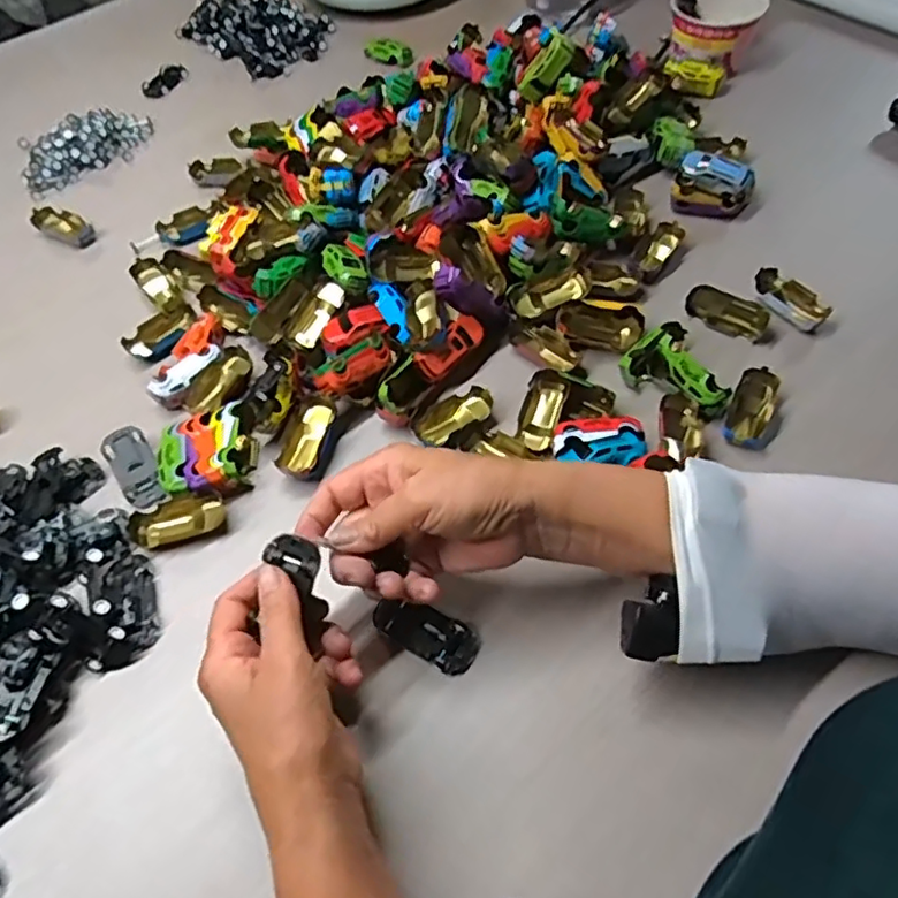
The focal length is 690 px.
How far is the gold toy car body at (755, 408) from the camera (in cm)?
50.1
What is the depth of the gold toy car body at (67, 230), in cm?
67.5
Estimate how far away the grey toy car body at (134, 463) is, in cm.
50.6
